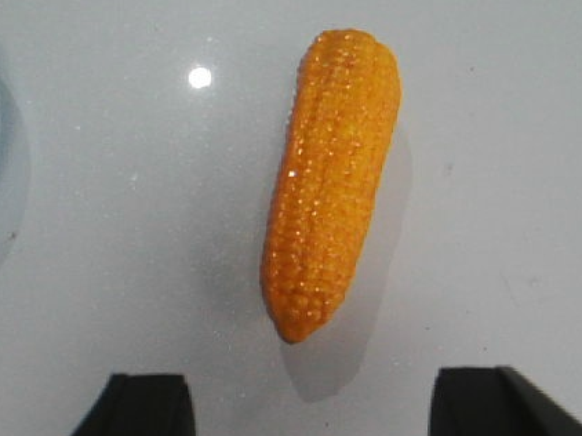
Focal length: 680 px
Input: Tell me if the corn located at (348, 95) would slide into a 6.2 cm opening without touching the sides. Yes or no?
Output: yes
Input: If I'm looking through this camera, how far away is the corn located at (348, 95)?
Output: about 27.6 cm
